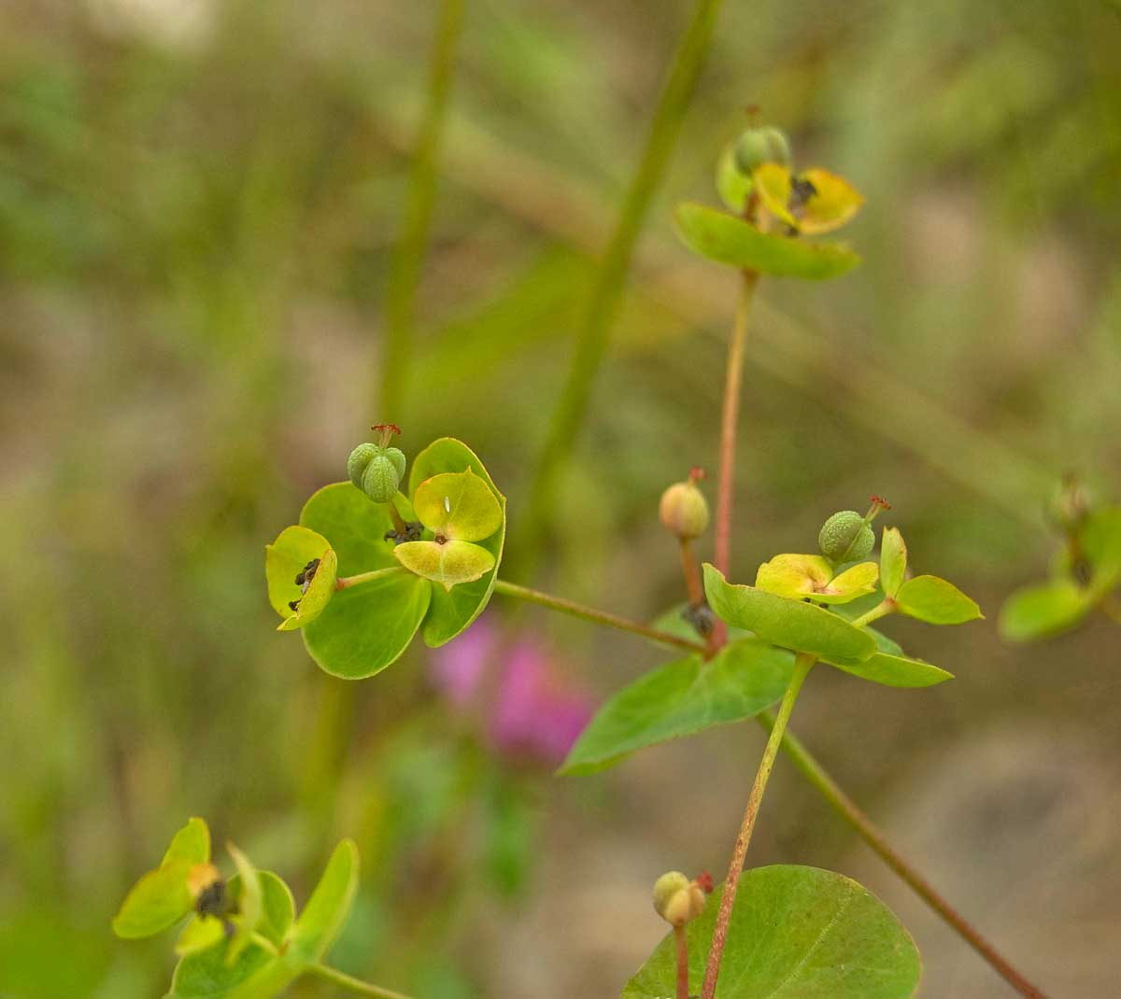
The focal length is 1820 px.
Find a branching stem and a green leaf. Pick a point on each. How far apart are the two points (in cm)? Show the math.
Branching stem: pixel (595, 615), depth ~ 11.7 cm
Green leaf: pixel (682, 701), depth ~ 12.1 cm
Difference across the image ~ 0.8 cm
Depth difference = 12.1 - 11.7 = 0.4 cm
Distance = sqrt(difference across the image**2 + depth difference**2) = sqrt(0.8**2 + 0.4**2) = 0.9 cm
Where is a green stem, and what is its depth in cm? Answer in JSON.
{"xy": [732, 424], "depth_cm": 13.0}
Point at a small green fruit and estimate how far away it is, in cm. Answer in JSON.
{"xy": [377, 466], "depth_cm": 10.8}
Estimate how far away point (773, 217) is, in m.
0.133
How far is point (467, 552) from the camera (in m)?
0.109
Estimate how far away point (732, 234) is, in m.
0.127
